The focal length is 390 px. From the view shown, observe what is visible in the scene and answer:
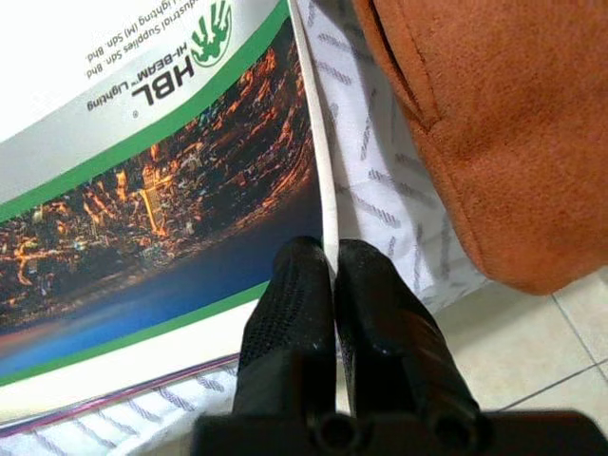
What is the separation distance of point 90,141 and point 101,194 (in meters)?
0.022

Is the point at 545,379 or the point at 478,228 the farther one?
the point at 545,379

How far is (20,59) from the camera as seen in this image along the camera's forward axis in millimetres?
162

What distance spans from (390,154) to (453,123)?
1.81 inches

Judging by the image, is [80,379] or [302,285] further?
[80,379]

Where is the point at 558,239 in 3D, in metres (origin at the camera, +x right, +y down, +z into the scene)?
(0.072, 0.004, 0.109)

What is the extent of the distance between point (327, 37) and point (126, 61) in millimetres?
81

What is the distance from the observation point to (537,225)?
0.106m

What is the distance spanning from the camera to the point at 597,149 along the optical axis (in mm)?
100

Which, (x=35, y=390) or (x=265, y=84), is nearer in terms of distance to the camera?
(x=265, y=84)

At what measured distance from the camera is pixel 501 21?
0.092 metres

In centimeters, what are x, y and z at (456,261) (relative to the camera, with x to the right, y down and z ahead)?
(5.9, 1.5, 14.8)

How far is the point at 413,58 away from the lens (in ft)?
0.327

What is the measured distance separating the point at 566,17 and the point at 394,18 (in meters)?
0.040

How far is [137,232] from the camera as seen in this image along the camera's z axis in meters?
0.160

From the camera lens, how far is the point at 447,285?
149 millimetres

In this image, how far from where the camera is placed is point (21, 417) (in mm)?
175

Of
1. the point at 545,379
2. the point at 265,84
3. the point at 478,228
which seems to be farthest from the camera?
the point at 545,379

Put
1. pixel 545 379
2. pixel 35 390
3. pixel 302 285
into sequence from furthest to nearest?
pixel 545 379 > pixel 35 390 > pixel 302 285

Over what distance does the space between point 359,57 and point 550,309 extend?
574 mm

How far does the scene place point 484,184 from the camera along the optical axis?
0.106m

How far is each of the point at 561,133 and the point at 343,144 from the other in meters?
0.069

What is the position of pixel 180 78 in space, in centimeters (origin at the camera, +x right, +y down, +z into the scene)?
(-4.8, -5.7, 15.0)
